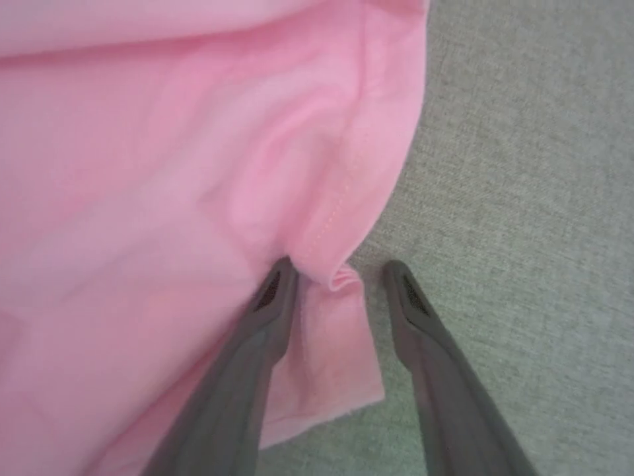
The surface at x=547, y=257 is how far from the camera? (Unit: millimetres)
100 millimeters
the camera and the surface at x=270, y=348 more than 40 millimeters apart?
Yes
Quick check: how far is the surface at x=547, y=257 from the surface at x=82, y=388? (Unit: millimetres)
148 millimeters
